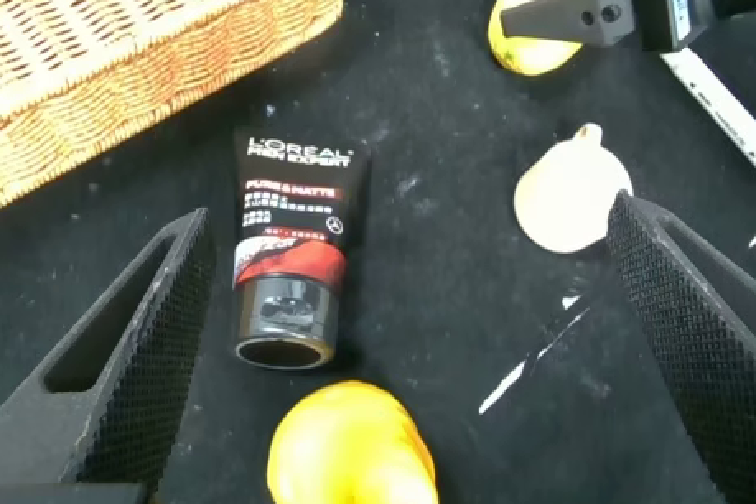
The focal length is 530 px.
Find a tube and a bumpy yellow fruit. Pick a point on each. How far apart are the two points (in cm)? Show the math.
Tube: at (300, 180), depth ≈ 27.4 cm
Bumpy yellow fruit: at (351, 476), depth ≈ 19.2 cm
Offset across the image ≈ 12.0 cm
Depth offset = 27.4 − 19.2 = 8.2 cm
Straight-line distance = √(offset across the image² + depth offset²) = √(12.0² + 8.2²) = 14.5 cm
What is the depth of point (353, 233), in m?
0.292
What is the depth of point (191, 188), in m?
0.282
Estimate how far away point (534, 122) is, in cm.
33.7
